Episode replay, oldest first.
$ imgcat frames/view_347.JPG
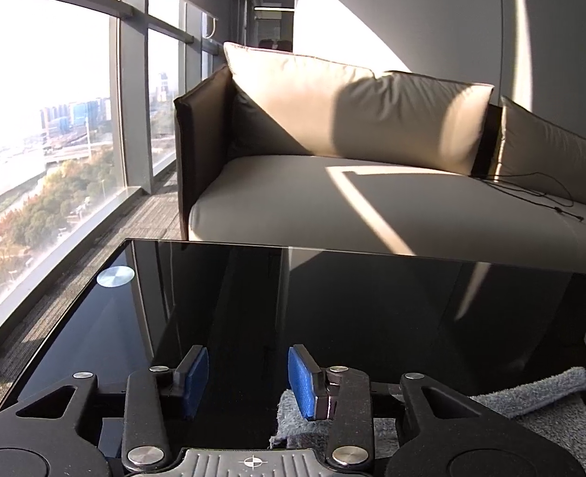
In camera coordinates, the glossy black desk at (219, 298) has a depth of 28.6 centimetres.
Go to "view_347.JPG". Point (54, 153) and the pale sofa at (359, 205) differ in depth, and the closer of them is the pale sofa at (359, 205).
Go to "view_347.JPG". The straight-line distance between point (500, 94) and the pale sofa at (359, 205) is 124.8 centimetres.
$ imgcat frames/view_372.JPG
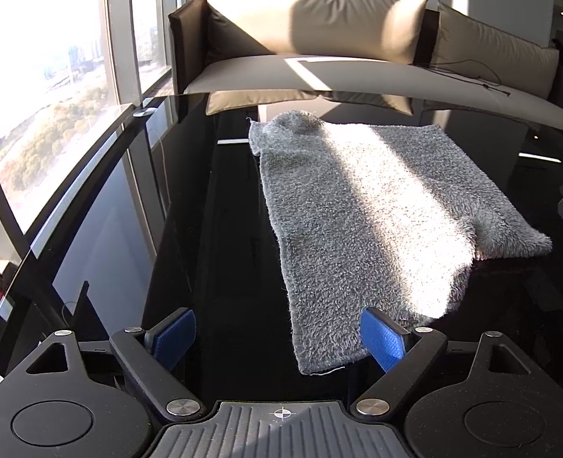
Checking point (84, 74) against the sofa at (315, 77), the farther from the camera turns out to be point (84, 74).
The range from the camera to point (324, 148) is 30.6 centimetres.
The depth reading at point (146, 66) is 234.2 centimetres.
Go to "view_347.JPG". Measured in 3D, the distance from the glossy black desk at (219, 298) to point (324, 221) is 38.7 centimetres.
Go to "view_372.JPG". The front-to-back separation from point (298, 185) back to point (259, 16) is 79.9 centimetres.
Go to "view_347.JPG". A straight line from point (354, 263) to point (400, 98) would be 90.4 centimetres long.
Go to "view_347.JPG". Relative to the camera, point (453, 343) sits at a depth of 25.8 centimetres.
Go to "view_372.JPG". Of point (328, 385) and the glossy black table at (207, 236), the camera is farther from the glossy black table at (207, 236).
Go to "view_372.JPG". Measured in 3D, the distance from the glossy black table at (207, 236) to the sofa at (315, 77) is 72.9 centimetres.
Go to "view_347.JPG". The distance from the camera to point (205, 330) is 24.8 centimetres.
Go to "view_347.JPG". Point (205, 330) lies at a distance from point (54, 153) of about 143.3 centimetres.
